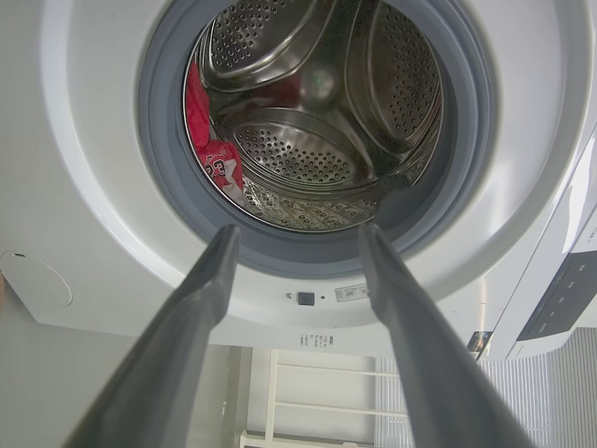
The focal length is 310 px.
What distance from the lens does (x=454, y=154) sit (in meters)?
0.29

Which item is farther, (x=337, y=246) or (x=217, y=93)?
(x=217, y=93)

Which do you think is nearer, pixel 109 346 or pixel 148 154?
pixel 148 154

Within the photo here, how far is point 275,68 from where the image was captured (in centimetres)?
62.0

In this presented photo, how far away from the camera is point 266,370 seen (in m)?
2.50

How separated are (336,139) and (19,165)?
1.784 feet

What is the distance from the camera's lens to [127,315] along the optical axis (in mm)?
457

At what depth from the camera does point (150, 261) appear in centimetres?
39.8

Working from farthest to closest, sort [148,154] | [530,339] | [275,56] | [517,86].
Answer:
[275,56], [530,339], [148,154], [517,86]

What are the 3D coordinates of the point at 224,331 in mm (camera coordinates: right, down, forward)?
(-108, 158, 453)

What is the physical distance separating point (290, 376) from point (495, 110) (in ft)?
9.29

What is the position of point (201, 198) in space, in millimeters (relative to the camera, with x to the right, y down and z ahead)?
(-121, -32, 382)

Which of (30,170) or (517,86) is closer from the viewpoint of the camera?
(517,86)

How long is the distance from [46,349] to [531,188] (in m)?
0.79

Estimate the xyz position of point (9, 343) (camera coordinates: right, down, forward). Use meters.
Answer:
(-0.470, 0.195, 0.489)

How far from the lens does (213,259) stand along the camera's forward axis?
97 millimetres

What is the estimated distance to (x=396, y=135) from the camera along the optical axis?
0.65 m

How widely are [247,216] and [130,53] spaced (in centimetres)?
23.2

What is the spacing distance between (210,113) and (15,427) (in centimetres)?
67.9

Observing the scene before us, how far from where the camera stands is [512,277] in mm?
347

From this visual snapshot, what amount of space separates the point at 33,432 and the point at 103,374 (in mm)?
172

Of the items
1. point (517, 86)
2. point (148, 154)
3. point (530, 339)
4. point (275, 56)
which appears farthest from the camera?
point (275, 56)

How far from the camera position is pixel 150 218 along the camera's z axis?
0.38 metres
